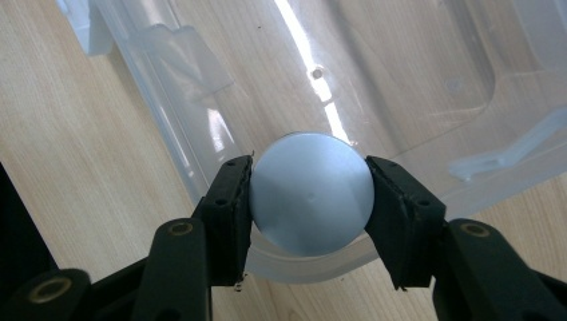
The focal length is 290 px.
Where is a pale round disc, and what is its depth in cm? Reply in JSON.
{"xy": [310, 194], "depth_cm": 8.5}
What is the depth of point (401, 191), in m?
0.077
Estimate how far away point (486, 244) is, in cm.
6.2
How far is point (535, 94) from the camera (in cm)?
19.4
